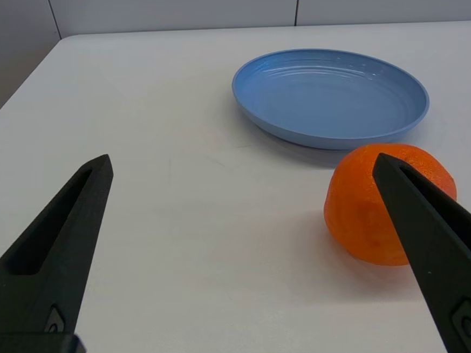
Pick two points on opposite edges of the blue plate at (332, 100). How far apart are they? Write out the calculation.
Real size ≈ 19.4 cm
Edges: (232, 88), (426, 111)
Size in the image = √((426 - 232)² + (111 - 88)²) = 195 px
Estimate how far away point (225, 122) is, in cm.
37.4
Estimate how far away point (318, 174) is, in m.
0.307
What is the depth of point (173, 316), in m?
0.213
